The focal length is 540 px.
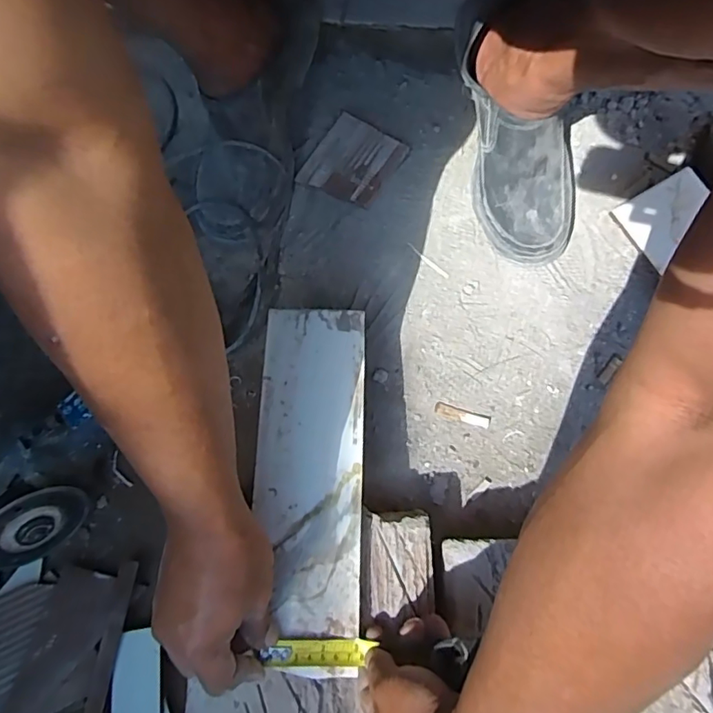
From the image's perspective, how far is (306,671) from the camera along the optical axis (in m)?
0.41

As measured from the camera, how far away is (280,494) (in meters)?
0.45

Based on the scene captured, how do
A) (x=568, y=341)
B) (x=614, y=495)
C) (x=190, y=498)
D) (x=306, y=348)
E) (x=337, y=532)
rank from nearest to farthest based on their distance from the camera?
1. (x=614, y=495)
2. (x=190, y=498)
3. (x=337, y=532)
4. (x=306, y=348)
5. (x=568, y=341)

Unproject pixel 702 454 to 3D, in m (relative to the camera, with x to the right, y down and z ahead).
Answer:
(0.119, 0.034, 0.185)

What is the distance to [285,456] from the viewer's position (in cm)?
46.3

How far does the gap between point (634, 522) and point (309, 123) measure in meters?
0.55

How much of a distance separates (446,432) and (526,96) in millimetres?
320

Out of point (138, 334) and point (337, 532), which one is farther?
point (337, 532)

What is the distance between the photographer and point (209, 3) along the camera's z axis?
1.517ft

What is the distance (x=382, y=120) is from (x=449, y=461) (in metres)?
0.39

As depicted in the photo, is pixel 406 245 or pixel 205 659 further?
pixel 406 245

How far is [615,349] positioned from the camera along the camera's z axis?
55.3 centimetres

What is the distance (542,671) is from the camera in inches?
9.06

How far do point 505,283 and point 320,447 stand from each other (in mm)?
269

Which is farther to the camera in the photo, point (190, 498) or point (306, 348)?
point (306, 348)

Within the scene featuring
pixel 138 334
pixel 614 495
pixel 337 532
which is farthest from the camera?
pixel 337 532

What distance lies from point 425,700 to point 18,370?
511 mm

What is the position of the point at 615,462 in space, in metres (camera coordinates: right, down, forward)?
(0.103, 0.042, 0.214)

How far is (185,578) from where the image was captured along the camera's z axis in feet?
1.14

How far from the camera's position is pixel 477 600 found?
43.1 centimetres

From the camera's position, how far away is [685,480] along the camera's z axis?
7.39 inches

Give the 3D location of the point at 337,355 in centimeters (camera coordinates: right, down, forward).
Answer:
(-1.7, -0.1, 49.5)

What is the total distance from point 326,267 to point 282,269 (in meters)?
0.05
